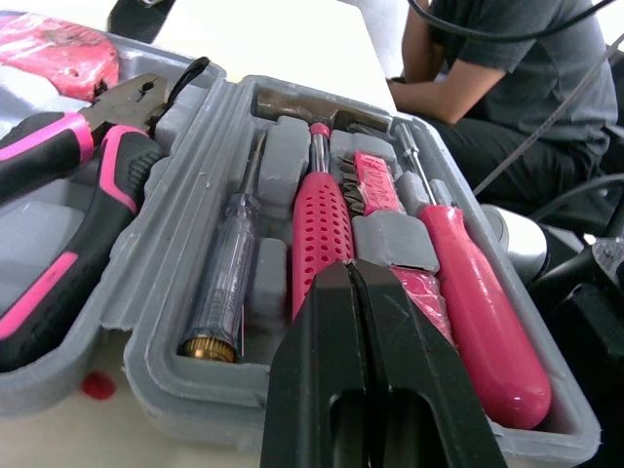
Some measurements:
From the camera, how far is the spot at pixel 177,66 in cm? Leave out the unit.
19.9
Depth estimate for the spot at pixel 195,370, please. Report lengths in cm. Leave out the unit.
8.4
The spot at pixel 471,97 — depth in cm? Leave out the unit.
76.2
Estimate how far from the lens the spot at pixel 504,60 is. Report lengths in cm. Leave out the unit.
71.1
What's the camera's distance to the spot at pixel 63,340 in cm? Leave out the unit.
7.9
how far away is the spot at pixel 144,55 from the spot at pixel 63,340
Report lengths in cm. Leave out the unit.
16.9
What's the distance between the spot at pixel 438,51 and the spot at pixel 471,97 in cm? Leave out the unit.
18.7
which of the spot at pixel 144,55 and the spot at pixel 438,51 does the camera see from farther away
spot at pixel 438,51
